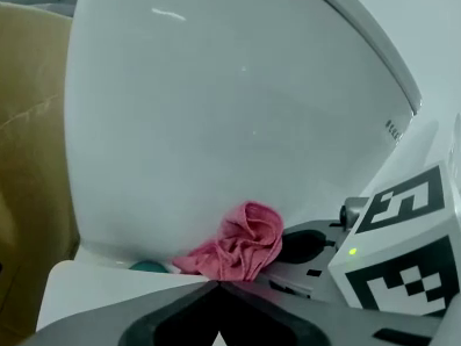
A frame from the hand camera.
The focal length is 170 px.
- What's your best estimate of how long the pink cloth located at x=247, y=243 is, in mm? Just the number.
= 94
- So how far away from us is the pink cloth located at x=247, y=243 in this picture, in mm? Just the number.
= 163
